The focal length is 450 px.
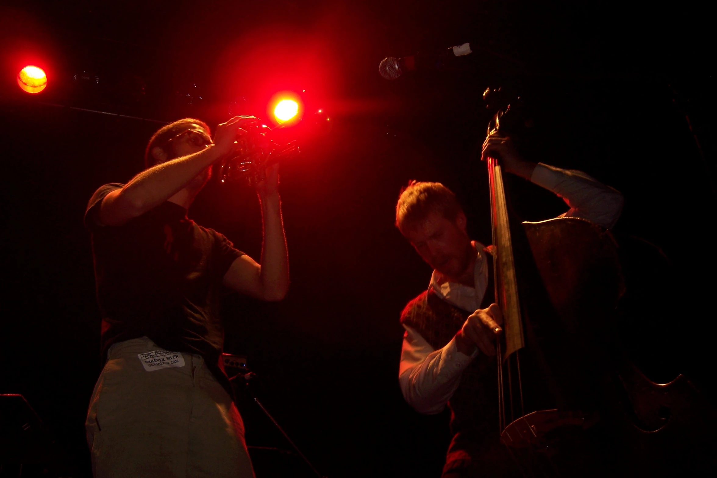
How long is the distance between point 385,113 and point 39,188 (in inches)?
125

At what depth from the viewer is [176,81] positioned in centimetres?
364

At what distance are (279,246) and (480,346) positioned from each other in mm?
1249

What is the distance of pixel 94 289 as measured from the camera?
414 centimetres

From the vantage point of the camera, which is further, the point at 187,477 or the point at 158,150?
the point at 158,150

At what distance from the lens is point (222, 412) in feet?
5.80

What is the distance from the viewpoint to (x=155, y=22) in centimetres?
350

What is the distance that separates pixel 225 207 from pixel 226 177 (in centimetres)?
208

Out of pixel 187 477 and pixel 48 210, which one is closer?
pixel 187 477

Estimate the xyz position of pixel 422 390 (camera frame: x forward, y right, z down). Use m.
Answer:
(2.17, 0.31, 0.73)

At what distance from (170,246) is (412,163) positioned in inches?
118

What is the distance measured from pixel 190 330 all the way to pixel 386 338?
10.3 ft

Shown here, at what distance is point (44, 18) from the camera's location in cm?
321

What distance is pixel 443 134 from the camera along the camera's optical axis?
439cm

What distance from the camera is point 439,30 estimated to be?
12.1 feet

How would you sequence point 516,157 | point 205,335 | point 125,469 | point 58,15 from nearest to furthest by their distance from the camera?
point 125,469 → point 205,335 → point 516,157 → point 58,15

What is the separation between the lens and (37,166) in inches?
158

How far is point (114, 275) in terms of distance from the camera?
75.1 inches

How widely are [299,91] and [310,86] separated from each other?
17.2 inches

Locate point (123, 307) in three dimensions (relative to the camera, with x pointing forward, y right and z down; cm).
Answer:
(181, -94, 27)

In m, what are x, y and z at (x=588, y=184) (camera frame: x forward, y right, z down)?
(2.33, 1.19, -0.28)

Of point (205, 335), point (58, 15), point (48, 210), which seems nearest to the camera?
point (205, 335)

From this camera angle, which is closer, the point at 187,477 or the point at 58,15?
the point at 187,477
